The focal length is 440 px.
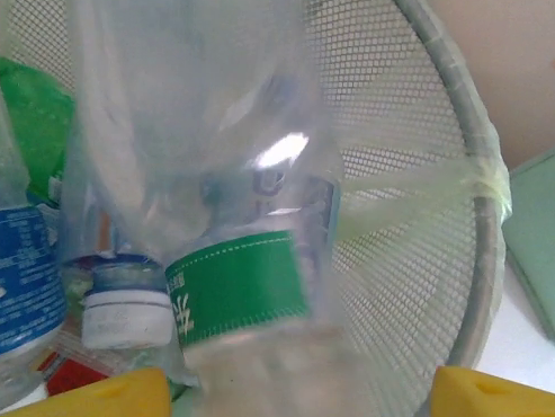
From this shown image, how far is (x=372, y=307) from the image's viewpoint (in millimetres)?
187

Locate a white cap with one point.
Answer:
(125, 308)

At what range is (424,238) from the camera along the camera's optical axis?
18.1cm

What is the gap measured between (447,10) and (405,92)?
1.972ft

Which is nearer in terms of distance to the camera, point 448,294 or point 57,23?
point 448,294

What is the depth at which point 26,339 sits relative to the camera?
0.143m

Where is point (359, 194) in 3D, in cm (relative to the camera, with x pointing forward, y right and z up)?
(22.6, 4.2, 0.7)

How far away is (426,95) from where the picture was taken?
0.648 feet

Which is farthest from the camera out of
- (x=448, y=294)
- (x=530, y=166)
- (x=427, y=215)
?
(x=530, y=166)

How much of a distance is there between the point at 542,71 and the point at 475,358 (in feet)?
2.050

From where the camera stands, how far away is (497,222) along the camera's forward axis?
163 millimetres

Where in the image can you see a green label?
(242, 287)

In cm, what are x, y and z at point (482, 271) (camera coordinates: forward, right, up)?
(15.4, 7.3, -2.2)

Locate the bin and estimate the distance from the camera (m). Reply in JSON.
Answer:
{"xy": [427, 170], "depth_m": 0.191}

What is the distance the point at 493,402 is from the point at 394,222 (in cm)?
13.3

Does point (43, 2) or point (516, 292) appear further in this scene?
point (516, 292)

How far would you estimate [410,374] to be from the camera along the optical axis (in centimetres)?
14.6

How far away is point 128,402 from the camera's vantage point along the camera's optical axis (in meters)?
0.075

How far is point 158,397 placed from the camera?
0.087m

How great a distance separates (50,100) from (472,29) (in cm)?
65.2
